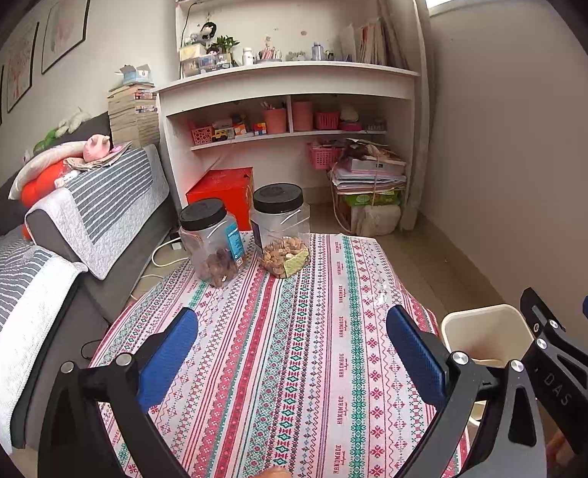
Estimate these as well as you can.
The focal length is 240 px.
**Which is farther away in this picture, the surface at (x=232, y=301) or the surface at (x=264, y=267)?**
the surface at (x=264, y=267)

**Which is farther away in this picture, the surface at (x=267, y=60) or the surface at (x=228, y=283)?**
the surface at (x=267, y=60)

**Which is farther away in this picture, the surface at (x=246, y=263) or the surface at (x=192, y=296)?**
the surface at (x=246, y=263)

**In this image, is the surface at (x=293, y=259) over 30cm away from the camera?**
yes

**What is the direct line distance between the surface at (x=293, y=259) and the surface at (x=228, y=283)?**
14.8cm

